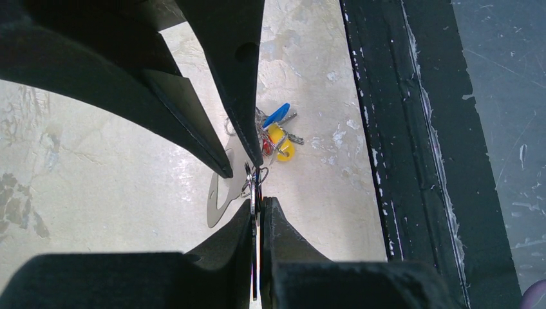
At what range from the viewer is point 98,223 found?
0.30 meters

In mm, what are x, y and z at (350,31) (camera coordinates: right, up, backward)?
(81, 138, -305)

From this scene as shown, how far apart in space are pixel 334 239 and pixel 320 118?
12.8 cm

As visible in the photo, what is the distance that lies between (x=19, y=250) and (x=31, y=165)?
0.10 metres

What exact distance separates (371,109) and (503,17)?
0.17 m

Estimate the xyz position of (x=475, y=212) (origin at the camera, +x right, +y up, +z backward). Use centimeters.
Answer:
(19.3, -5.5, -26.7)

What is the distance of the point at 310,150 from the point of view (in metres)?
0.29

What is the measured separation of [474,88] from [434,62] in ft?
0.16

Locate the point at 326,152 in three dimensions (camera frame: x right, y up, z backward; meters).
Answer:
(0.052, 0.005, -0.293)

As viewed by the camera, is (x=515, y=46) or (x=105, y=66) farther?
(x=515, y=46)

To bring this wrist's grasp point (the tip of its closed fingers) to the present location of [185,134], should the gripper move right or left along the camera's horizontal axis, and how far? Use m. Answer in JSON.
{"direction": "left", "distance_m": 0.028}

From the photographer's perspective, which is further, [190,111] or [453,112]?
[453,112]

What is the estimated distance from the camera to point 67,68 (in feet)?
0.21

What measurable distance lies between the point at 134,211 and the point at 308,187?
7.53 inches

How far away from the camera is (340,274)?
0.106 ft

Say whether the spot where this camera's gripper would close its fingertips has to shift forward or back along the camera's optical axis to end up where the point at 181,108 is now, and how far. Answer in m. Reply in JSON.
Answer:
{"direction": "back", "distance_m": 0.046}

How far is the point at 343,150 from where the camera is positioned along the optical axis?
29.2 cm

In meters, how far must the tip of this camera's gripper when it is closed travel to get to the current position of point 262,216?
0.02

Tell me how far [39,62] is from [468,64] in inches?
13.56

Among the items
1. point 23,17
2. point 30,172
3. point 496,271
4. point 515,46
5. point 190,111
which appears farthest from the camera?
point 30,172

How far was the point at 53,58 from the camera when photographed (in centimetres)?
6.0

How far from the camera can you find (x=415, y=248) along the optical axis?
0.27 m

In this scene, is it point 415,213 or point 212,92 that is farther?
point 212,92

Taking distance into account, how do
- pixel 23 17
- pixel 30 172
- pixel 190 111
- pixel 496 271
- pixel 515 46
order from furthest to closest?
pixel 30 172 → pixel 515 46 → pixel 496 271 → pixel 190 111 → pixel 23 17

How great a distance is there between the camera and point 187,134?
0.357ft

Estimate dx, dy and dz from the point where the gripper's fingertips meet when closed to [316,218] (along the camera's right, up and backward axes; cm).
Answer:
(4.9, -4.0, -13.8)

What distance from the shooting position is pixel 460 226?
26.7 cm
